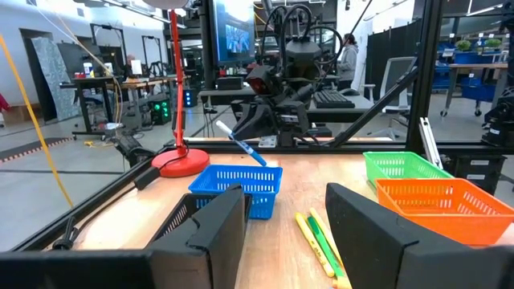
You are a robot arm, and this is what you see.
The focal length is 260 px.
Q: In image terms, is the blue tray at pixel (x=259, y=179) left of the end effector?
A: yes
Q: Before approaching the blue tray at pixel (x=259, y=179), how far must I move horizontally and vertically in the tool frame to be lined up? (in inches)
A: left: 0.4 inches, then down: 7.2 inches
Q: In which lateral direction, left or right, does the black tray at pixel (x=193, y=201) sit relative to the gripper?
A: left
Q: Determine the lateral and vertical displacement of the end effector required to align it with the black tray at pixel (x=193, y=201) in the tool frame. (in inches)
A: left: 4.6 inches, then down: 6.7 inches
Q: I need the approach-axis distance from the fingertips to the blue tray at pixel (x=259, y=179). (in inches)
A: 14.6 inches
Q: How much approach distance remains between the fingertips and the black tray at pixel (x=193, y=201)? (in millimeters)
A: 266 millimeters
